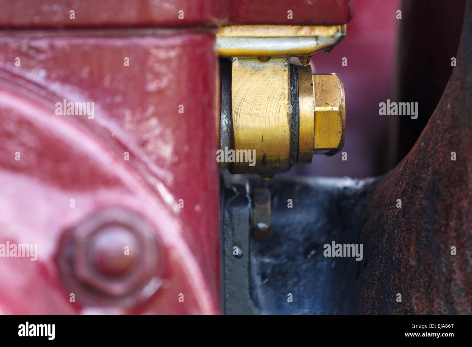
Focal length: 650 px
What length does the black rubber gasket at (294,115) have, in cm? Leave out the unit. 3.2
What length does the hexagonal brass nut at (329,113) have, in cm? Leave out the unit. 2.5
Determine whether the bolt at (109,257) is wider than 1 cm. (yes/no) Yes
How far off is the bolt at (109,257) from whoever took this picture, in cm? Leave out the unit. 15.1
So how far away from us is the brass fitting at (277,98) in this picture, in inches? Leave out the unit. 7.7
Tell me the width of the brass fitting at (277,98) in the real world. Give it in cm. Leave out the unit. 3.7
